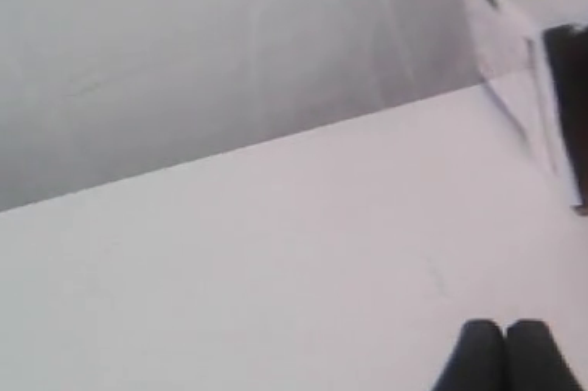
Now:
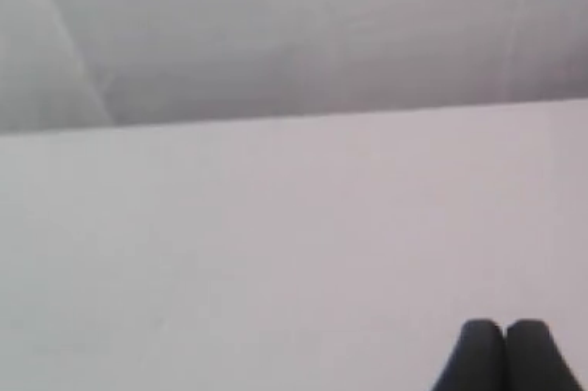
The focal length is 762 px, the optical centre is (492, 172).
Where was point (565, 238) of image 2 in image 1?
[334, 274]
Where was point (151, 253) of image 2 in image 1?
out of view
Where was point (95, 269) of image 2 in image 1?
out of view
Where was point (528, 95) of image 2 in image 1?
[287, 127]
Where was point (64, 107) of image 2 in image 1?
out of view
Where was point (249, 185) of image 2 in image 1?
out of view
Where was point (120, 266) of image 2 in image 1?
out of view
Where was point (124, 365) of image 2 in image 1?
out of view
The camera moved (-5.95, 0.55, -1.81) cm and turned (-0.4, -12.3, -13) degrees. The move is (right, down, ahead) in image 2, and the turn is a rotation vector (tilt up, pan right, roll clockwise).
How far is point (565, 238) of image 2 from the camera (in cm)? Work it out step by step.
Match in image 1: (334, 274)
Lens distortion: small
Without the rotation = (334, 274) rotated by (0.4, 12.3, 13) degrees = (481, 247)
Parallax in x = 481 - 565 = -84 px
Pixels from centre = 481 - 492 = -11 px
Depth = (focal length · move right - pixels from centre · move ahead) / parallax = (762 · (-5.95) - (-11) · (-1.81)) / (-84) = (-4533.9 - 19.91) / (-84) = -4553.81 / (-84) = 54.2 cm
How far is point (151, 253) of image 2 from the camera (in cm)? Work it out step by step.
Match in image 1: out of view, so can't triangulate
Estimated depth ≈ 55.8 cm
